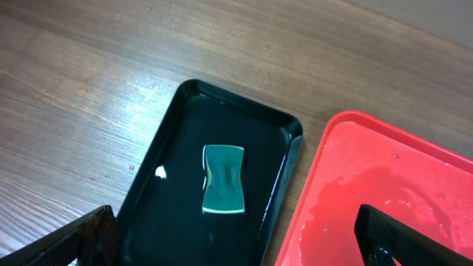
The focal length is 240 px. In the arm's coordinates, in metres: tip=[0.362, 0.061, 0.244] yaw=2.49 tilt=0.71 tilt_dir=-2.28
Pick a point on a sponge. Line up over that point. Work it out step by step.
Sponge: pixel (224, 200)
Spot straight below the gripper: (227, 203)
Error right in the picture ≈ -0.003 m
Error up in the picture ≈ 0.004 m
Picture right, in the arm's axes = (cos(yaw), sin(yaw)) = (cos(2.49), sin(2.49)) = (-0.795, 0.606)
Picture up, in the arm's axes = (-sin(yaw), cos(yaw)) = (-0.606, -0.795)
Move = error right · picture right + error up · picture up = -0.003 · (-0.795, 0.606) + 0.004 · (-0.606, -0.795) = (0.000, -0.005) m
Target = tip + move = (0.362, 0.061) + (0.000, -0.005) = (0.362, 0.056) m
Distance to move = √(0.000² + (-0.005)²) = 0.005 m
Already lined up (within 0.02 m)? 0.005 < 0.02, so yes
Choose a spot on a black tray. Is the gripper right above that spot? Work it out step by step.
Black tray: pixel (173, 235)
Spot straight below the gripper: (227, 203)
Error right in the picture ≈ -0.071 m
Error up in the picture ≈ -0.043 m
Picture right, in the arm's axes = (cos(yaw), sin(yaw)) = (cos(2.49), sin(2.49)) = (-0.795, 0.606)
Picture up, in the arm's axes = (-sin(yaw), cos(yaw)) = (-0.606, -0.795)
Move = error right · picture right + error up · picture up = -0.071 · (-0.795, 0.606) + (-0.043) · (-0.606, -0.795) = (0.083, -0.009) m
Target = tip + move = (0.362, 0.061) + (0.083, -0.009) = (0.445, 0.052) m
Distance to move = √(0.083² + (-0.009)²) = 0.083 m
Lined up (within 0.02 m)? 0.083 ≥ 0.02, so no
